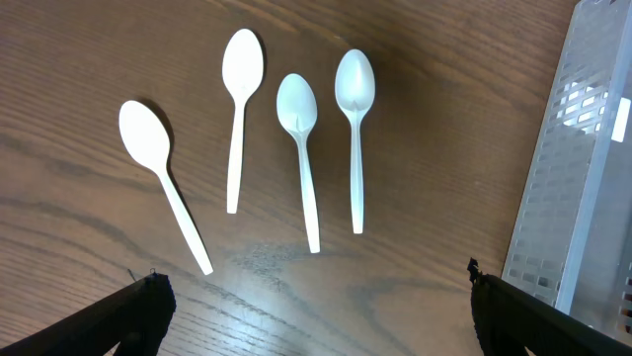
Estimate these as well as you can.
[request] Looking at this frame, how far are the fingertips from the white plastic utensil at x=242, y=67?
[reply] 254 millimetres
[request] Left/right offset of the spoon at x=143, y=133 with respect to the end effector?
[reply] Left by 157 millimetres
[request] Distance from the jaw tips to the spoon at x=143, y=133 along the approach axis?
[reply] 203 millimetres
